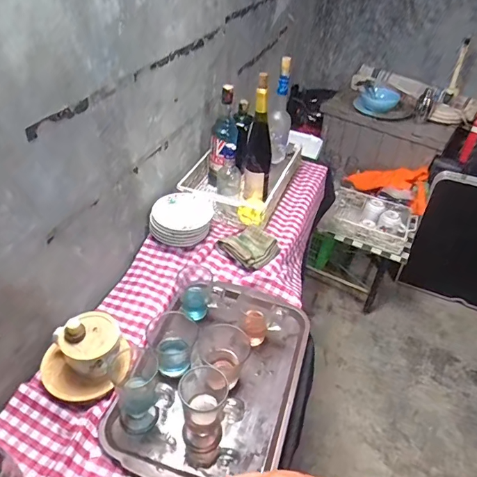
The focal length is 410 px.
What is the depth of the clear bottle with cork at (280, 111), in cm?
112.9
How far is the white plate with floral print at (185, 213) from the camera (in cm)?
103.1
